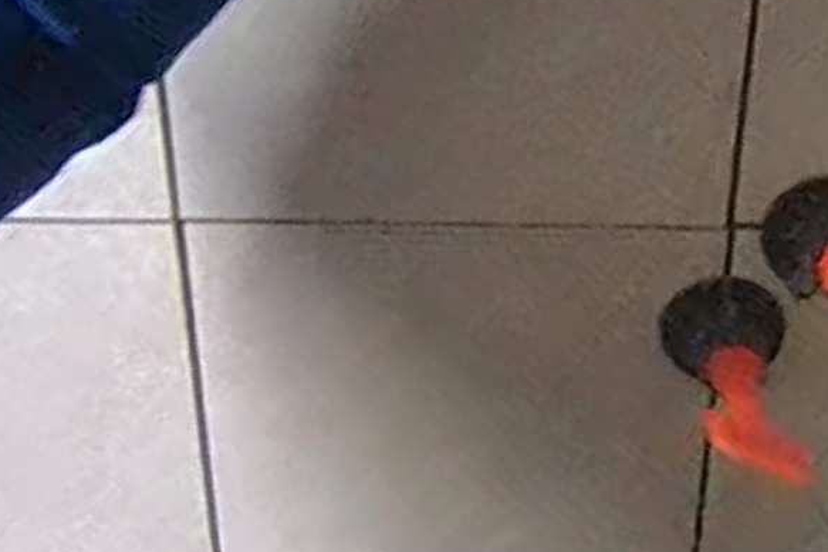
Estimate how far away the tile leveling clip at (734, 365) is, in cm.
28.9
